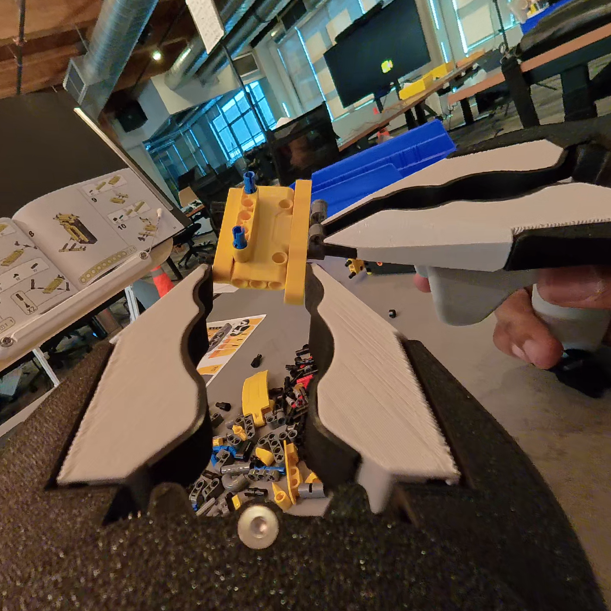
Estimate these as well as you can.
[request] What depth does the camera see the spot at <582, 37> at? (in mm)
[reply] 1213
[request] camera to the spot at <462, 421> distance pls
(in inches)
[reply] 3.0
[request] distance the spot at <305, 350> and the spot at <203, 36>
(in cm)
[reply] 261.7
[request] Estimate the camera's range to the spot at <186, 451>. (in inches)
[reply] 2.6
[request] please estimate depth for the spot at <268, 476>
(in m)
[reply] 0.232
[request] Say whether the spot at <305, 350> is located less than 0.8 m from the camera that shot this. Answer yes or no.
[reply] Yes
